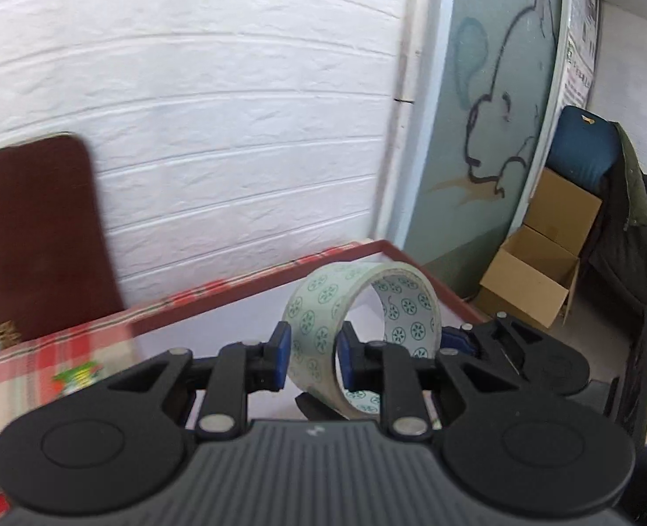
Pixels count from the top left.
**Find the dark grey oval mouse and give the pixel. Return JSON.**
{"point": null}

